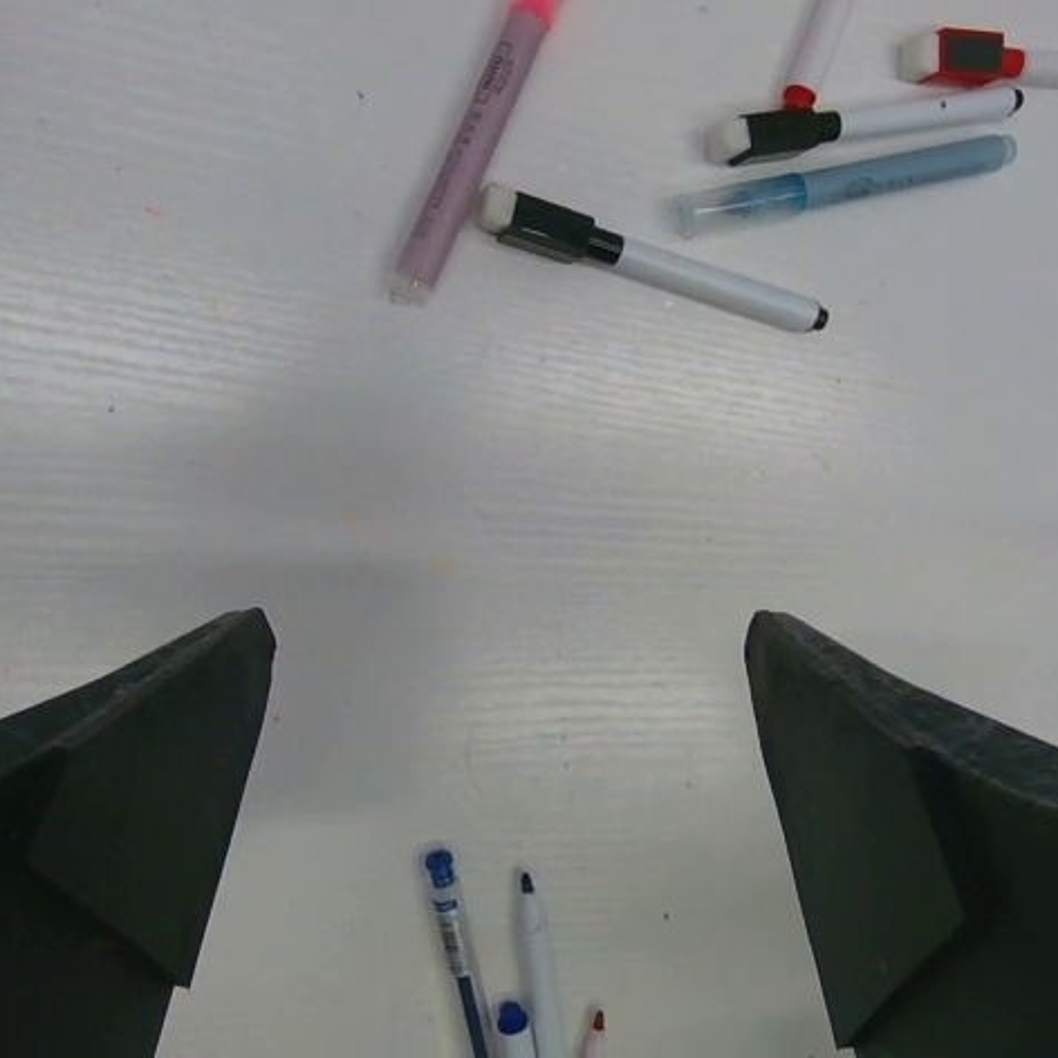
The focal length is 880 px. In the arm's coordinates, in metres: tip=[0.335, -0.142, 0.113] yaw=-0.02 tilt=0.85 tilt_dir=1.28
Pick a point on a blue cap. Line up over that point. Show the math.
Blue cap: pixel (514, 1023)
Where the gripper would land: (416, 563)
Gap right in the image ≈ 0.029 m
Gap up in the image ≈ -0.144 m
Image right, in the arm's axes = (cos(yaw), sin(yaw)) = (cos(-0.02), sin(-0.02)) = (1.000, -0.020)
Image up, in the arm's axes = (-sin(yaw), cos(yaw)) = (0.020, 1.000)
Move = gap right * image right + gap up * image up = 0.029 * (1.000, -0.020) + (-0.144) * (0.020, 1.000) = (0.026, -0.145) m
Target = tip + move = (0.335, -0.142) + (0.026, -0.145) = (0.361, -0.287) m
Distance to move = sqrt(0.026^2 + (-0.145)^2) = 0.147 m
Lined up to begin with (within 0.02 m)? 0.147 >= 0.02, so no
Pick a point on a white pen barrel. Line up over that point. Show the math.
White pen barrel: pixel (783, 308)
Where the gripper would land: (416, 563)
Gap right in the image ≈ 0.111 m
Gap up in the image ≈ 0.074 m
Image right, in the arm's axes = (cos(yaw), sin(yaw)) = (cos(-0.02), sin(-0.02)) = (1.000, -0.020)
Image up, in the arm's axes = (-sin(yaw), cos(yaw)) = (0.020, 1.000)
Move = gap right * image right + gap up * image up = 0.111 * (1.000, -0.020) + 0.074 * (0.020, 1.000) = (0.112, 0.072) m
Target = tip + move = (0.335, -0.142) + (0.112, 0.072) = (0.447, -0.070) m
Distance to move = sqrt(0.112^2 + 0.072^2) = 0.133 m
Lined up to begin with (within 0.02 m)? 0.133 >= 0.02, so no
